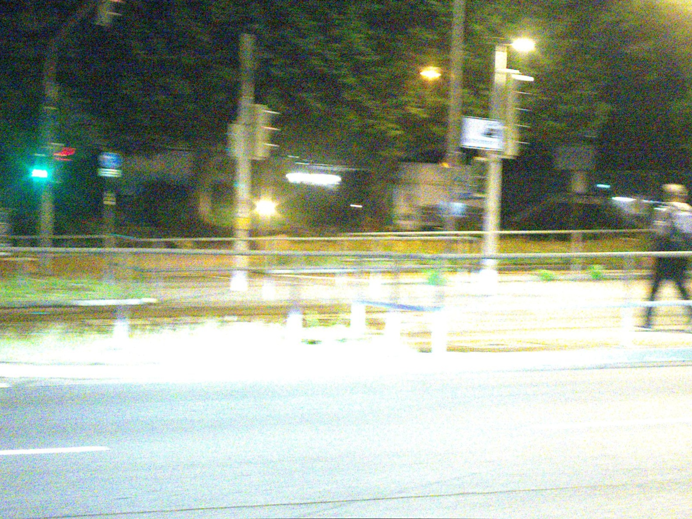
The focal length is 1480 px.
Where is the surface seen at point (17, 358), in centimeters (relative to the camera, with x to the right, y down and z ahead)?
(-276, 83, 1251)

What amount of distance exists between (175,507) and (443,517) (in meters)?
1.37

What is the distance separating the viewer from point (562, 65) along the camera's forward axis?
43.6m

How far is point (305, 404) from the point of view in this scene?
432 inches

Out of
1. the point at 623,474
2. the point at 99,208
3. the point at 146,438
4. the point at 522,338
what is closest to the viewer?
the point at 623,474

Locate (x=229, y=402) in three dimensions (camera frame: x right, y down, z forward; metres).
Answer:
(-0.86, 1.05, 10.97)

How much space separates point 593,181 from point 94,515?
5269 cm

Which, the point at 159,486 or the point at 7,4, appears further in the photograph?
the point at 7,4

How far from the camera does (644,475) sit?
8.62 meters

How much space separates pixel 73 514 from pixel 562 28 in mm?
38849

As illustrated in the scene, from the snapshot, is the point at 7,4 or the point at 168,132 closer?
the point at 7,4

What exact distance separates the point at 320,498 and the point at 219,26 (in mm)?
36248

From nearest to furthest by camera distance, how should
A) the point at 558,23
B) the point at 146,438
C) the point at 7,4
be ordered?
the point at 146,438 < the point at 7,4 < the point at 558,23

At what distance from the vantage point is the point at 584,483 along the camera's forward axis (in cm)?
830

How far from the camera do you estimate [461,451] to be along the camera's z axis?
9229 millimetres

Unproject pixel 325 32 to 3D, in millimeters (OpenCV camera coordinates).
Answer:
(-607, -6499, 42673)

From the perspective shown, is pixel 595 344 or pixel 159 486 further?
pixel 595 344

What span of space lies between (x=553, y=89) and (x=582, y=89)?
6.45 ft

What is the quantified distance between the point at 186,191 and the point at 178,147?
2.52 meters

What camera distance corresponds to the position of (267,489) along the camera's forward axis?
794 cm

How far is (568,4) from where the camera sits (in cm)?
4400

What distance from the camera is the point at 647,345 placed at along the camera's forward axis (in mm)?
14143

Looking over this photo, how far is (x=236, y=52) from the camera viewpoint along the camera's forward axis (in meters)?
43.3
